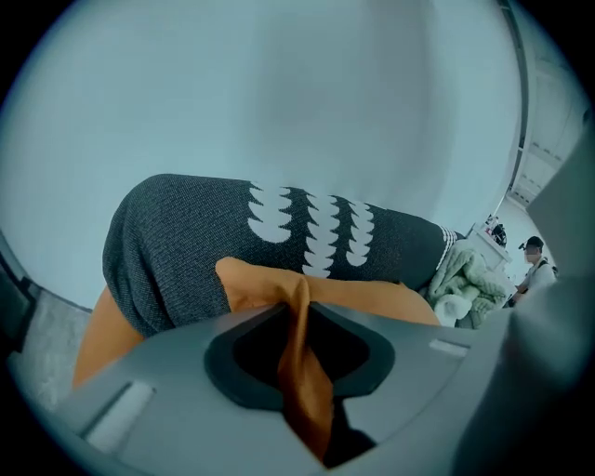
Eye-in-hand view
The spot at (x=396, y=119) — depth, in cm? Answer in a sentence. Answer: From where the picture was taken, the spot at (x=396, y=119) is about 17.4 centimetres away.
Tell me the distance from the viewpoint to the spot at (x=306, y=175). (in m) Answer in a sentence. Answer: The spot at (x=306, y=175) has a depth from the camera of 0.197 metres.
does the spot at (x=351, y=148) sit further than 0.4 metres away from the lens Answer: no
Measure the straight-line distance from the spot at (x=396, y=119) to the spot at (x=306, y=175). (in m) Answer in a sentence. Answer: Taking depth into account, the spot at (x=396, y=119) and the spot at (x=306, y=175) are 0.201 metres apart.
